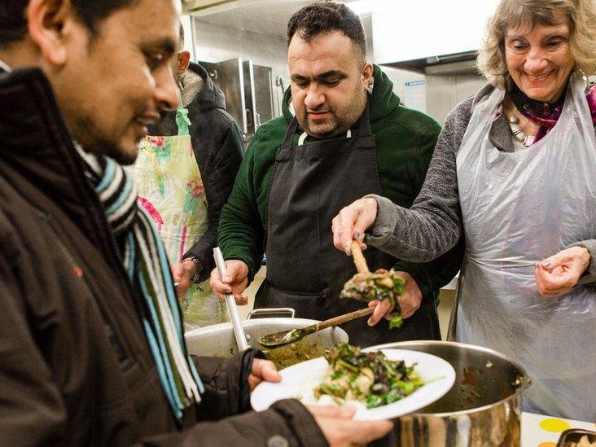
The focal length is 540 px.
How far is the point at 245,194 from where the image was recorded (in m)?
1.68

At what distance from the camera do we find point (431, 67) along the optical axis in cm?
330

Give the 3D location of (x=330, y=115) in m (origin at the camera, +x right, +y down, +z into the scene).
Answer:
(0.09, -0.29, 1.44)

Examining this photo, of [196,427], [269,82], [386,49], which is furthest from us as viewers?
[269,82]

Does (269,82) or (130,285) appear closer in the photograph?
(130,285)

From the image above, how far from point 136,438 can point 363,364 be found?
40 centimetres

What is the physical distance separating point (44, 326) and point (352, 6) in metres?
3.07

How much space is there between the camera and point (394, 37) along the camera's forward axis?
2.98 meters

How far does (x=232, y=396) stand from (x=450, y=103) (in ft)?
9.93

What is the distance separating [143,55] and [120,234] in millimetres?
242

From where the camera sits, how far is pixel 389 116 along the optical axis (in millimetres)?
1505

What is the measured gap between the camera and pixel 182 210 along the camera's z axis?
5.99ft

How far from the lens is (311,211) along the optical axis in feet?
4.84

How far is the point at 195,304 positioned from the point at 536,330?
3.58 ft

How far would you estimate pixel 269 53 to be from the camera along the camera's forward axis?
3860mm

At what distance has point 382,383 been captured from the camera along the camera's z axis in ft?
2.71

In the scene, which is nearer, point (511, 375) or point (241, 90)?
point (511, 375)

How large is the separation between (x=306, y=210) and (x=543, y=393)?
2.43 feet

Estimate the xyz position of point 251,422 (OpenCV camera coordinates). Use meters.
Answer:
(-0.05, 0.21, 0.56)

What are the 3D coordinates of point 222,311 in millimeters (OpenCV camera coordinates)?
(-265, 310, 1906)

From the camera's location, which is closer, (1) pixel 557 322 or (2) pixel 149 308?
(2) pixel 149 308

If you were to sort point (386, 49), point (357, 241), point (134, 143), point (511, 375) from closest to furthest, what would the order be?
point (134, 143)
point (511, 375)
point (357, 241)
point (386, 49)

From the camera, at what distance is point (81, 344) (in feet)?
1.69
